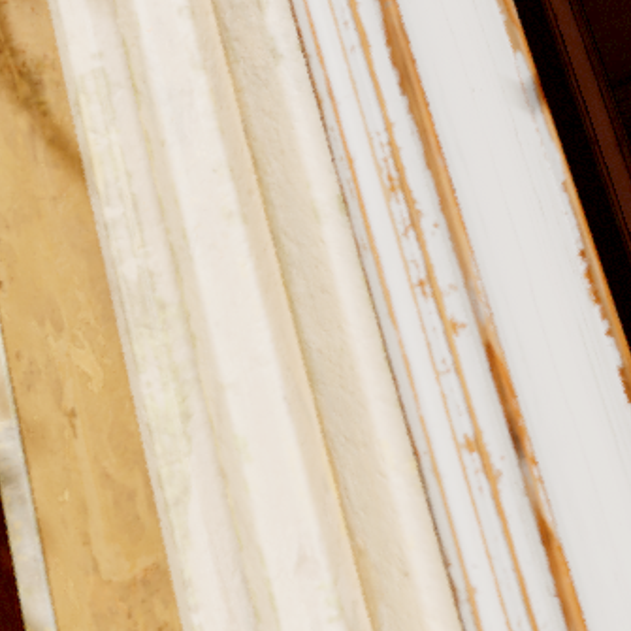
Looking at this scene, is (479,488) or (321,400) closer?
(479,488)

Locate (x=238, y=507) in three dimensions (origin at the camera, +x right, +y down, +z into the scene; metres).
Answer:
(-0.07, 0.16, 0.52)

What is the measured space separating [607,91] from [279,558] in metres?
3.39

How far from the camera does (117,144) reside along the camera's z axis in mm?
564

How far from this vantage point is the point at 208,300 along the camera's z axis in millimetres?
499

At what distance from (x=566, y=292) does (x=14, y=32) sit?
24.0 inches

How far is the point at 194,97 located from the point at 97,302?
223mm

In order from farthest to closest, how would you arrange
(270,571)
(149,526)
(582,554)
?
(149,526), (582,554), (270,571)

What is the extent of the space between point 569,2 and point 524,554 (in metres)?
3.48

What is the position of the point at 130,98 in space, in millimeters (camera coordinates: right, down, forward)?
(-188, -220, 579)

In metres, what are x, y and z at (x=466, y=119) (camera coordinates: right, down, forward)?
(0.14, -0.18, 0.56)

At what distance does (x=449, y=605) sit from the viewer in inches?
20.7

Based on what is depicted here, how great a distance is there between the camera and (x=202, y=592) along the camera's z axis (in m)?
0.55

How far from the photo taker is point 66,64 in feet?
1.92

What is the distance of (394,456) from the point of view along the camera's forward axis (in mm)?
533

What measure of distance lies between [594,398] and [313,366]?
258 mm

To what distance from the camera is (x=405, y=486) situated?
531mm

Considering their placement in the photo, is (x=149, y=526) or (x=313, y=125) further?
(x=149, y=526)

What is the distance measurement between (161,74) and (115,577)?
45 centimetres

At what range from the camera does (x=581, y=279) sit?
61cm

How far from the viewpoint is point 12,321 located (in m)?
0.57

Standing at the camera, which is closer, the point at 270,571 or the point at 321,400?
the point at 270,571

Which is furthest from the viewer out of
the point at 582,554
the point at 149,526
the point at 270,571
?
the point at 149,526
